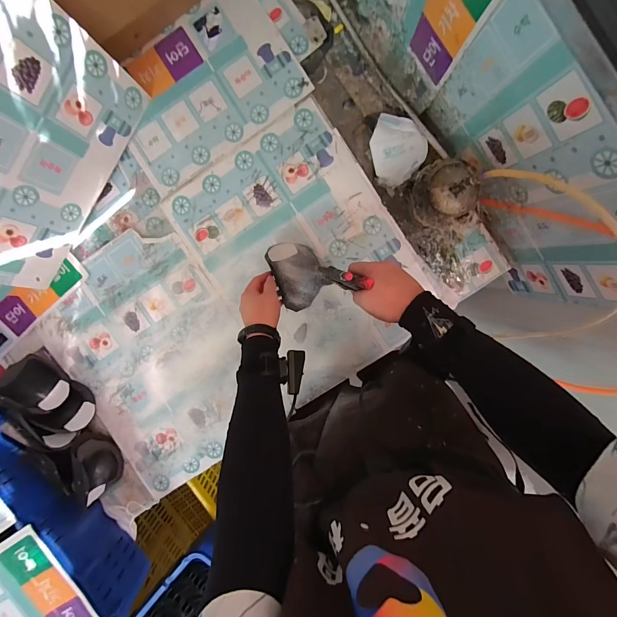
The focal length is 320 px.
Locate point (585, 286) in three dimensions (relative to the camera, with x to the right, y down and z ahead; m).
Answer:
(0.466, -0.039, 0.546)

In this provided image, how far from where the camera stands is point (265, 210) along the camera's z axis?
2.211 ft

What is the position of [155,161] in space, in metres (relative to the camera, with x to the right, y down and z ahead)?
(-0.329, -0.316, 0.674)

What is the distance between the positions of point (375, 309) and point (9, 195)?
2.140 feet

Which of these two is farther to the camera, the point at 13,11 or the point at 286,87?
the point at 286,87

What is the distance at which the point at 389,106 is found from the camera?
64.6 cm

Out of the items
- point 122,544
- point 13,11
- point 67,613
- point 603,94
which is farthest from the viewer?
point 122,544

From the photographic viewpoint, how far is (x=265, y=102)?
651 mm

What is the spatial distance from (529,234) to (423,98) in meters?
0.324

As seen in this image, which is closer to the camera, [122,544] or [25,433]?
[25,433]

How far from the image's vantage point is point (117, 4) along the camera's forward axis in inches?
20.58

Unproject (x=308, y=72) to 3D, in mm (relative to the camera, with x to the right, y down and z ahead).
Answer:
(0, -484, 643)

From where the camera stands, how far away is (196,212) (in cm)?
67.8

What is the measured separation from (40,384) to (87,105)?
1.872 ft

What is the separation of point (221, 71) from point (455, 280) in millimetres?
656

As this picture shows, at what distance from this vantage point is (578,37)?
33.3cm

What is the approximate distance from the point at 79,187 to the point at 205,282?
308 mm

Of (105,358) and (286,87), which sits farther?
(105,358)

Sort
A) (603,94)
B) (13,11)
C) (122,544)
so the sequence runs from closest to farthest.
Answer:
(603,94) < (13,11) < (122,544)

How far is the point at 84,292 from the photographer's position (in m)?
0.707

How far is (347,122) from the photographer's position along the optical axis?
2.148 feet

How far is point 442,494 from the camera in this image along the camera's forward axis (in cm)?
28.2

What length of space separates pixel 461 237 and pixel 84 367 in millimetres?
875
